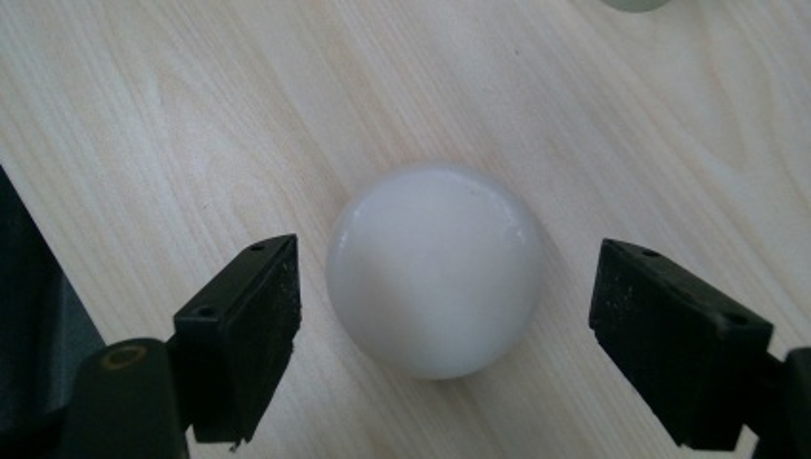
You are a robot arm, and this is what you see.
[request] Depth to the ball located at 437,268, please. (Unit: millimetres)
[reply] The depth is 119 millimetres.
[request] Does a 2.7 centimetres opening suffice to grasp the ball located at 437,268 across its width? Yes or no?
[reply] no
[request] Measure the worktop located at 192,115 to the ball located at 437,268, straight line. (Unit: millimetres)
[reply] Roughly 111 millimetres.
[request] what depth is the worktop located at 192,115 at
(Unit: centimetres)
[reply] Estimated at 15.6 centimetres.
